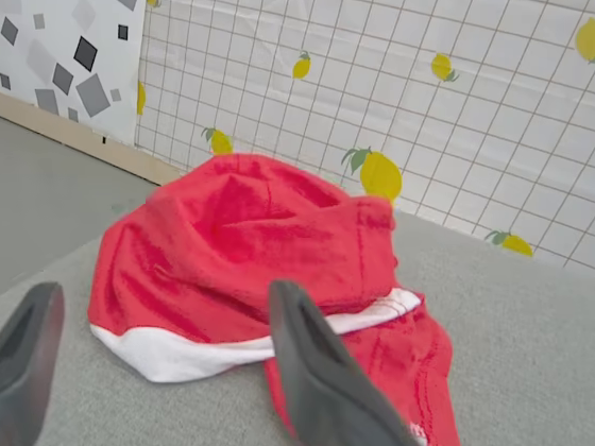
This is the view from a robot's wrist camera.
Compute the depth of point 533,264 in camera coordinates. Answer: 20.1 inches
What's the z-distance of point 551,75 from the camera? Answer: 36.3 inches
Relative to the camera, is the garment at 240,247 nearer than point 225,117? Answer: Yes
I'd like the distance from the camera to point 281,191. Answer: 13.7 inches
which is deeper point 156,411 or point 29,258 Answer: Point 29,258
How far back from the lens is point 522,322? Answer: 16.2 inches
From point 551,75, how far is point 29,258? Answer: 36.5 inches
